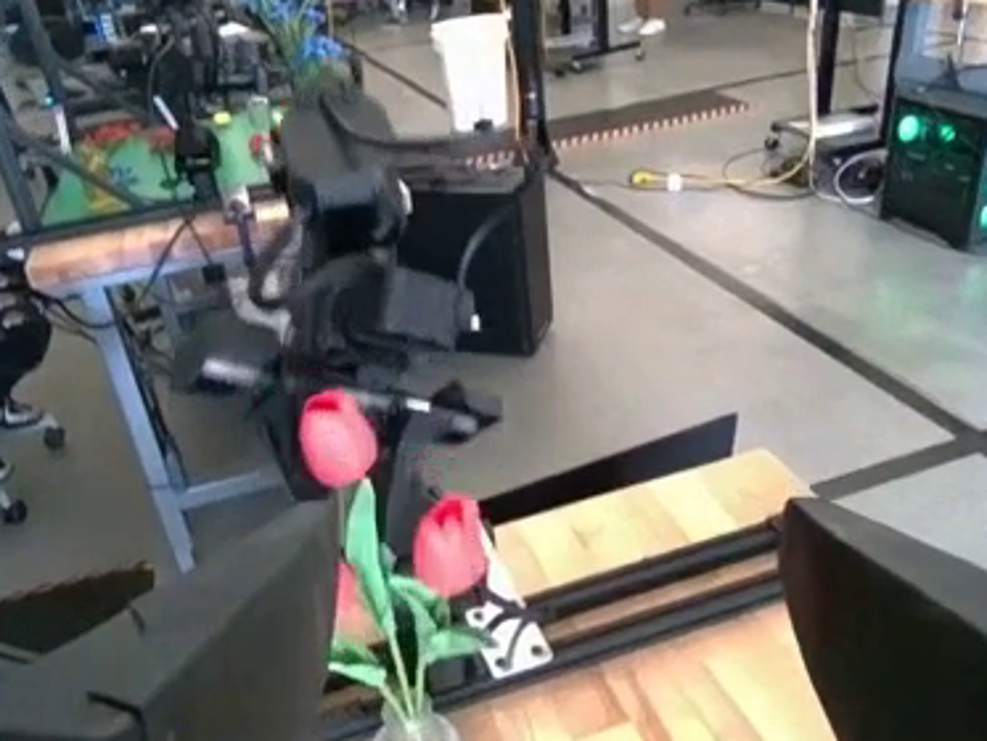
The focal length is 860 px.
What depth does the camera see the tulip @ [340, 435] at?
0.453 metres
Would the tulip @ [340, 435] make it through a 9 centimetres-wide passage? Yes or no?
yes
